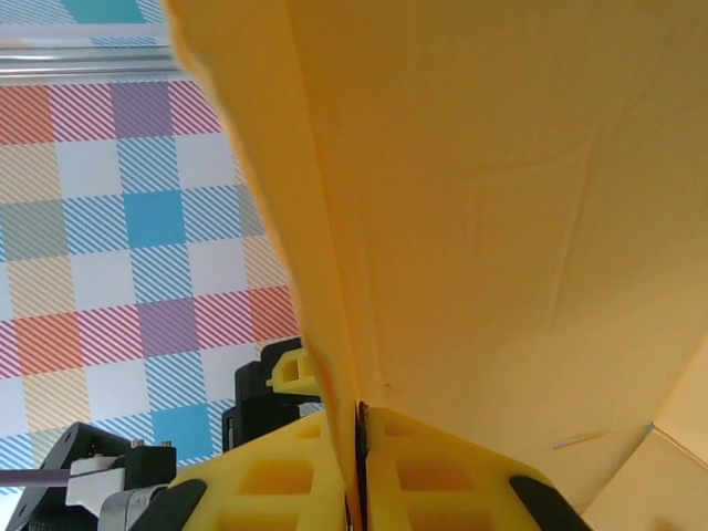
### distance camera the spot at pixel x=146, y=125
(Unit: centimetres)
Maybe 68.7 cm.

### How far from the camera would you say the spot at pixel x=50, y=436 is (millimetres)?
Close to 658 mm.

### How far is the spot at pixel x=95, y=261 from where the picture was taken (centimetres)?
About 67.1 cm.

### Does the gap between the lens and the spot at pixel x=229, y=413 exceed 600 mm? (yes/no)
No.

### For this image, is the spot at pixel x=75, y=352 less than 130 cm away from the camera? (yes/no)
Yes.

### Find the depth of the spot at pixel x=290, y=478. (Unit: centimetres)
It's about 7.0 cm away.

